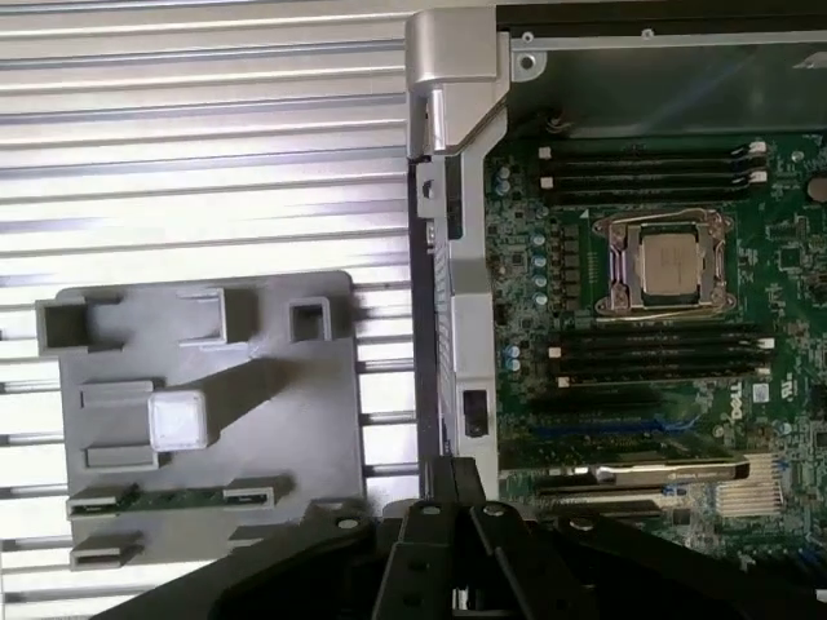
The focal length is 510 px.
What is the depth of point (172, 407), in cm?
23.5
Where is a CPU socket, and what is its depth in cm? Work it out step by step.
Pixel: (667, 268)
Opposite edges: (609, 267), (724, 261)
Apparent size = √((724 − 609)² + (267 − 261)²) = 115 px
True size ≈ 8.2 cm
Distance = focal length × true size ÷ apparent size = 510 × 8.2 ÷ 115 = 36.4 cm
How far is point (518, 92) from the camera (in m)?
0.271
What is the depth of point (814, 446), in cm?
36.2
